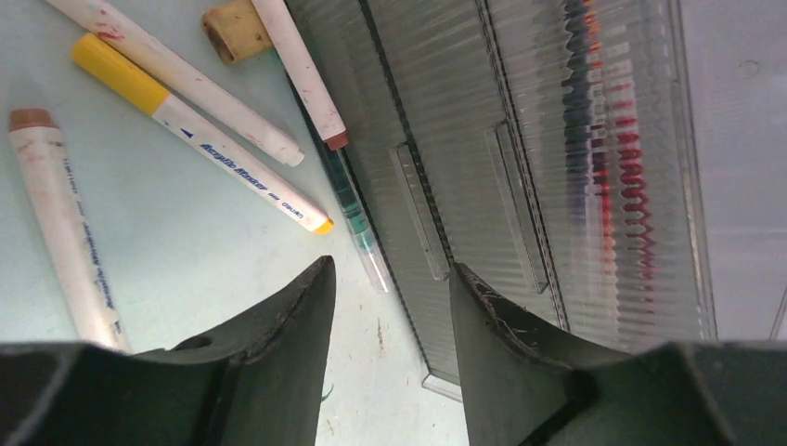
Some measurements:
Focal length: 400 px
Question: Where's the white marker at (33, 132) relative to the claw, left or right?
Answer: For the white marker at (33, 132), it's left.

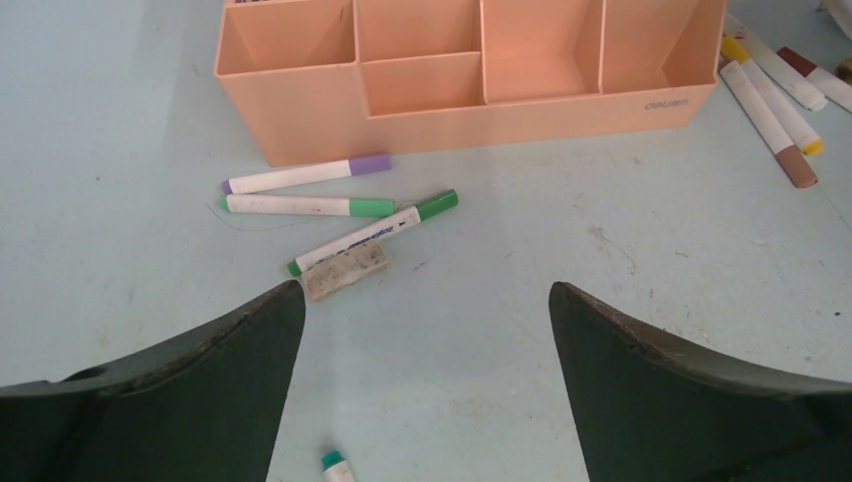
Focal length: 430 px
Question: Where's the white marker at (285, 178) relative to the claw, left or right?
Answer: For the white marker at (285, 178), it's left.

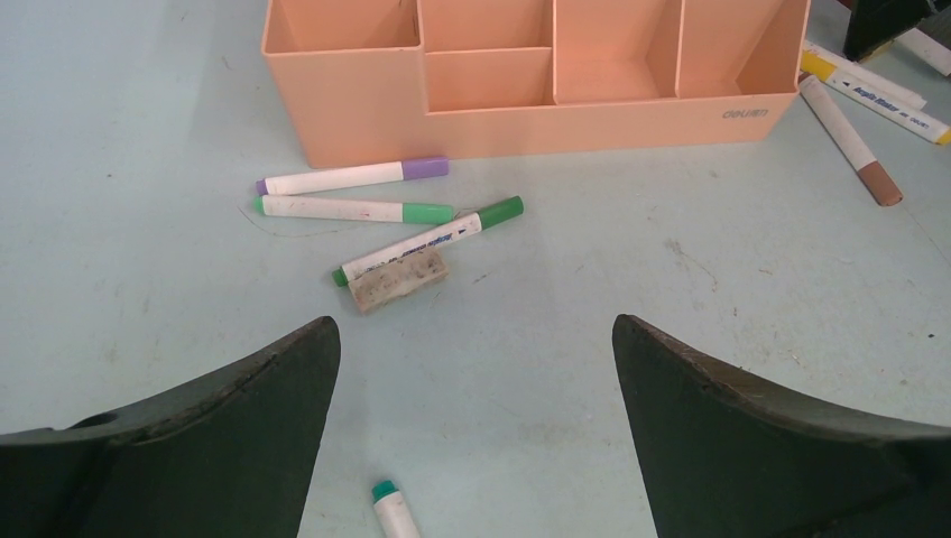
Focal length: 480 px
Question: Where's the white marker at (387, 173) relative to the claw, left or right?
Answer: For the white marker at (387, 173), it's left.

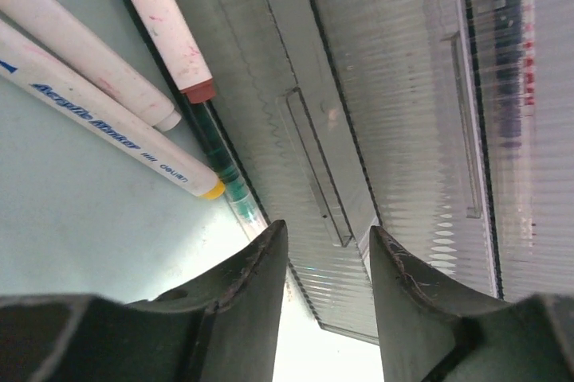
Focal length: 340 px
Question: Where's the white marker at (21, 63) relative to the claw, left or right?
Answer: For the white marker at (21, 63), it's left.

